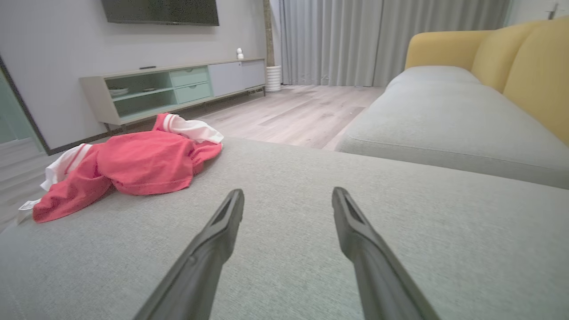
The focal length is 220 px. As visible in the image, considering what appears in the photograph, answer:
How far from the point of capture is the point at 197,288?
0.210 feet

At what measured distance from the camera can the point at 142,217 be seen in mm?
295

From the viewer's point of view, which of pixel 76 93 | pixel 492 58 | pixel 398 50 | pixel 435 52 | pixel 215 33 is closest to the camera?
pixel 492 58

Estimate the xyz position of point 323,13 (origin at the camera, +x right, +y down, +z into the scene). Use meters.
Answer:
(0.595, -2.544, 3.334)

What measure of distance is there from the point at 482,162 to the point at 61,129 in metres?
2.519

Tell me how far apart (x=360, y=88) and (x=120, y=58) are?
9.891ft

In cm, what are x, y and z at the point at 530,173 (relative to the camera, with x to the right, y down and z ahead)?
(53.4, -1.0, 45.0)

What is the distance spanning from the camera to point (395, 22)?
117.14 inches

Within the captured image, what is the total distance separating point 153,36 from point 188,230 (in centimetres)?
257.6

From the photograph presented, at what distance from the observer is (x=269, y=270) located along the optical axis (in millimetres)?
206

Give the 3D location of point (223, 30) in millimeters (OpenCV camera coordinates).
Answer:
(-780, -1865, 2740)

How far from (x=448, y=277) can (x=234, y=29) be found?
3.493 metres

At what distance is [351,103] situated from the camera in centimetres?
253.8

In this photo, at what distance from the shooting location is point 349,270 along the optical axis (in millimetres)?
198

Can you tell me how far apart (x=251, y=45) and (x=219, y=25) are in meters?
0.627

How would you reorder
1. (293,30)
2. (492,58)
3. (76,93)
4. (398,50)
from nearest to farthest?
(492,58)
(76,93)
(398,50)
(293,30)

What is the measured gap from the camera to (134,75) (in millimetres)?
1811

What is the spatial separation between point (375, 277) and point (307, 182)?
0.876ft

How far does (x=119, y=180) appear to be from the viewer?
0.318 m

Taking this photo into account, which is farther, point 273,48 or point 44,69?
point 273,48

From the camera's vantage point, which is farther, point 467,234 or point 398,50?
point 398,50

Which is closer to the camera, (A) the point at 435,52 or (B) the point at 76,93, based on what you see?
(B) the point at 76,93

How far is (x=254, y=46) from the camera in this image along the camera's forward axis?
3264mm
